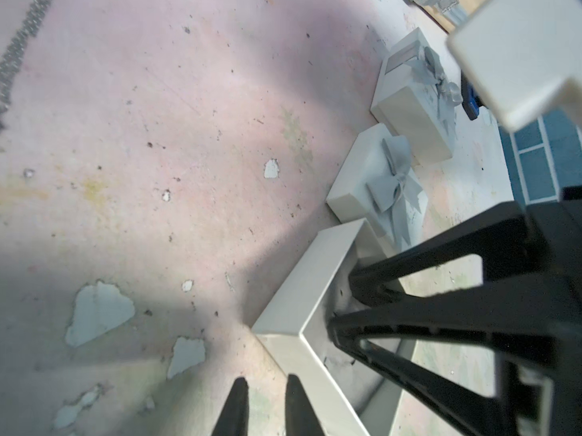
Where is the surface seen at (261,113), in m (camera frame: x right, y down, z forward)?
(-0.017, -0.052, 0.146)

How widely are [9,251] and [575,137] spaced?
72.9cm

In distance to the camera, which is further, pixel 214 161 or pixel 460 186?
pixel 460 186

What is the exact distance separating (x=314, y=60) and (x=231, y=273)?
145 millimetres

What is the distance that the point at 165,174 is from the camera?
0.347ft

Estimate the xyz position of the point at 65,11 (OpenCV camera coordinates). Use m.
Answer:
(-0.081, -0.070, 0.092)

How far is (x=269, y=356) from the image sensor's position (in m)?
0.122

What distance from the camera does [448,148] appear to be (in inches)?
9.14

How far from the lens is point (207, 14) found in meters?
0.133

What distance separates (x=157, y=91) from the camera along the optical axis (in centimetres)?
10.9

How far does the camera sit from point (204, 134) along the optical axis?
120 mm

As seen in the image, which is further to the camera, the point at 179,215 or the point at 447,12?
the point at 447,12

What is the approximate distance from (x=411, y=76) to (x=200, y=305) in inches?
8.22

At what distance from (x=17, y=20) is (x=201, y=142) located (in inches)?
2.66

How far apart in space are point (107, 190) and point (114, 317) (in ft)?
0.136

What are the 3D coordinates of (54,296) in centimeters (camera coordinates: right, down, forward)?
(-7.4, 2.3, 7.6)

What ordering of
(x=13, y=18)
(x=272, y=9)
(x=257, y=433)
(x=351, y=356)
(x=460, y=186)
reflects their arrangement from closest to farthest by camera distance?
(x=13, y=18)
(x=257, y=433)
(x=351, y=356)
(x=272, y=9)
(x=460, y=186)

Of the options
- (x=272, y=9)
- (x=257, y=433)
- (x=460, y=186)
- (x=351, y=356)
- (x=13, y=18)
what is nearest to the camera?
(x=13, y=18)

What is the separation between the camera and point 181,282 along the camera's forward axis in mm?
102

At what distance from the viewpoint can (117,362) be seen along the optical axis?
8.4cm

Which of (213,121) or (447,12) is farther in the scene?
(447,12)

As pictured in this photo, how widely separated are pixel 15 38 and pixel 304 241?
13.7 centimetres

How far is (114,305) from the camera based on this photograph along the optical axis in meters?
0.086
